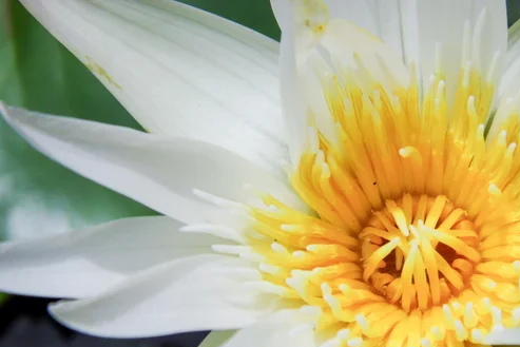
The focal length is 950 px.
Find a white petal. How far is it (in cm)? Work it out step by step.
Position in the image: (168, 302)
Endpoints: (56, 316), (254, 276)
Size in pixels = sqrt((254 - 56)**2 + (316 - 276)**2) = 202 px
Real size ~ 2.3 cm
Distance = focal length * real size / size in pixels = 950 * 2.3 / 202 = 10.8 cm
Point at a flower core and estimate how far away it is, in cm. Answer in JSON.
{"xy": [420, 227], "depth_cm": 12.5}
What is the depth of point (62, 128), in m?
0.108
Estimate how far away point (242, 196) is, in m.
0.123
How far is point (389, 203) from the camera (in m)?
0.136
